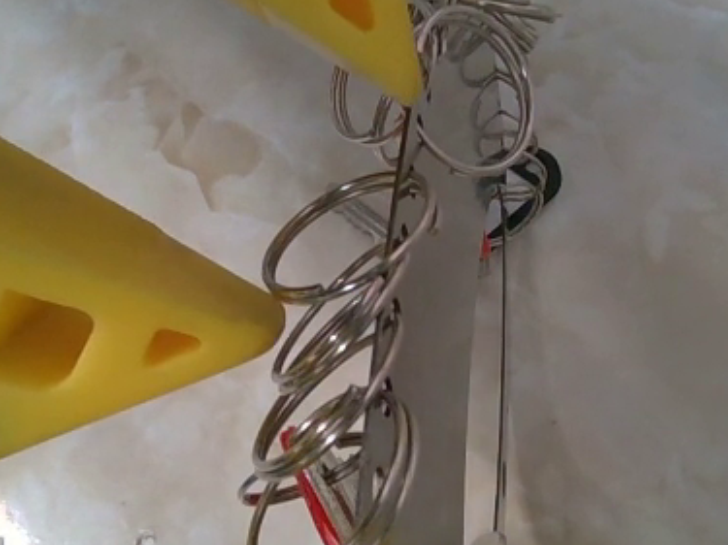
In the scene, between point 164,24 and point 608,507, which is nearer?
point 608,507

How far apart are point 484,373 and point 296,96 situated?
11.6 cm

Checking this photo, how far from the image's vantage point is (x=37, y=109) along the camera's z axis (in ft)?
0.919

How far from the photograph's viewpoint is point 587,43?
9.77 inches

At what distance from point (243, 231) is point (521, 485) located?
0.114 meters

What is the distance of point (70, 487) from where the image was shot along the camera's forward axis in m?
0.215

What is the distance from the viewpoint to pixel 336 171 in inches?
9.63

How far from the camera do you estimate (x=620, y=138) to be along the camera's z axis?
23.1cm

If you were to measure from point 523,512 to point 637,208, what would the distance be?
94 mm

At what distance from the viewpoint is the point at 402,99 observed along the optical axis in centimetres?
9.2

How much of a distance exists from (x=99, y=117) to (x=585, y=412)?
19.2 cm

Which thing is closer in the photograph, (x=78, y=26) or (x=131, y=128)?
(x=131, y=128)

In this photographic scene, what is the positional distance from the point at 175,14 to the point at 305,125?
7.6cm

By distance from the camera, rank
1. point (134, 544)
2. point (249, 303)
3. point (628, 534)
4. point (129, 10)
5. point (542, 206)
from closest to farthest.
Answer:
point (249, 303)
point (628, 534)
point (134, 544)
point (542, 206)
point (129, 10)

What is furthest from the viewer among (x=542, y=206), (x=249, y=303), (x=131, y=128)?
(x=131, y=128)

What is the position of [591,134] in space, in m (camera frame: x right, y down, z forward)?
(0.069, -0.042, 0.233)

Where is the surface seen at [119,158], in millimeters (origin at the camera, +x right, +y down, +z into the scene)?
(-83, -39, 263)

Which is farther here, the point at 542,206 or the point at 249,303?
the point at 542,206

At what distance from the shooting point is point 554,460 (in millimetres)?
193

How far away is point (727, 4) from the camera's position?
0.803ft

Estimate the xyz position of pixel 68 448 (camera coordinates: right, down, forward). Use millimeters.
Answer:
(-86, 51, 220)

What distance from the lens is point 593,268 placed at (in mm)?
214

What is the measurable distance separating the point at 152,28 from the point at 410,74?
8.85 inches
